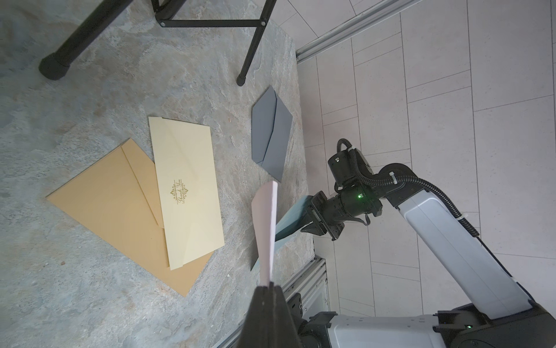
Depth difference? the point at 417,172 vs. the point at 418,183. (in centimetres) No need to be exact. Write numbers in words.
Twenty-two centimetres
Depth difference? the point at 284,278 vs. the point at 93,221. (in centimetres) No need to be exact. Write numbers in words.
Thirty-one centimetres
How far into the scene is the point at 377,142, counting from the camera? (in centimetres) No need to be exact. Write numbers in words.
Sixty-two centimetres
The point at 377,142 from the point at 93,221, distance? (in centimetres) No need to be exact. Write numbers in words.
Sixty-nine centimetres
